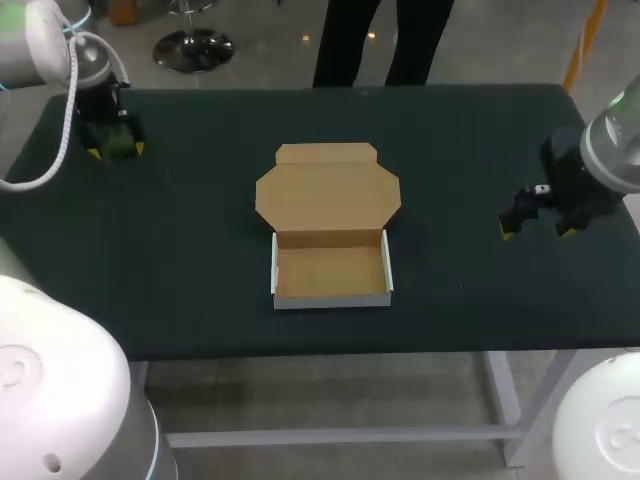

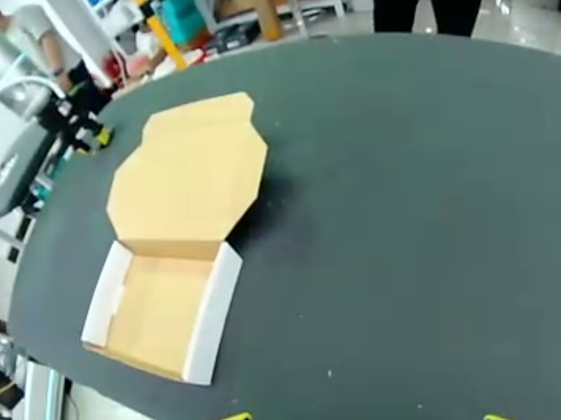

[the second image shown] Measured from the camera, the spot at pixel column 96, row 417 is 1220 mm away.
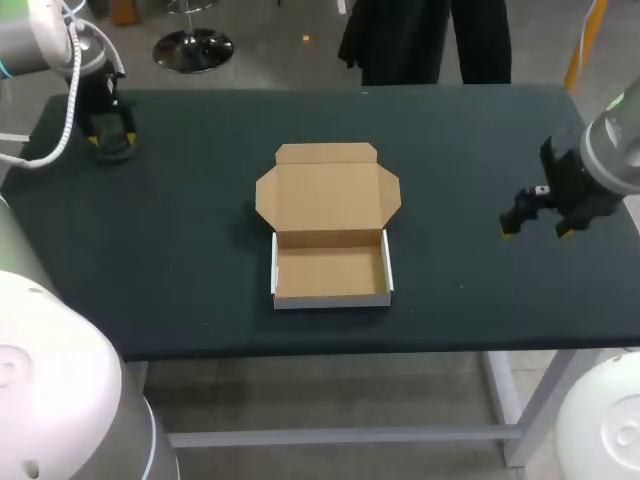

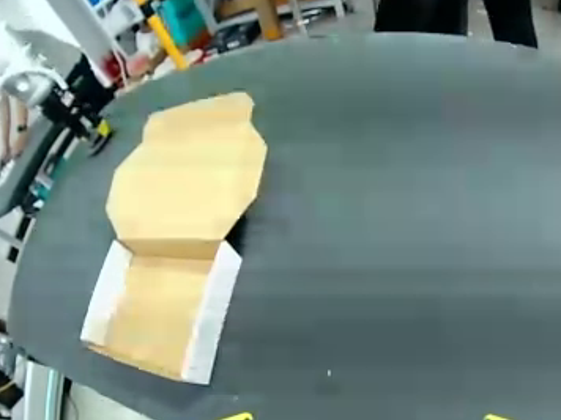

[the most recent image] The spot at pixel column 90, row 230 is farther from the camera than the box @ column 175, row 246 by 166 mm.
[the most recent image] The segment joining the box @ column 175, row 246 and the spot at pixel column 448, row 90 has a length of 422 mm.
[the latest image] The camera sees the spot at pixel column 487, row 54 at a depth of 454 mm.
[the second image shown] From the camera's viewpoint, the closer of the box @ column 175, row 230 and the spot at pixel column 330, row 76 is the box @ column 175, row 230.
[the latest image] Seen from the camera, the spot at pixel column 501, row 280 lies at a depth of 252 mm.
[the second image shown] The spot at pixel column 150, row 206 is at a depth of 404 mm.
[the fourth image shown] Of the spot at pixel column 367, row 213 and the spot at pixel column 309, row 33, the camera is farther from the spot at pixel column 309, row 33.
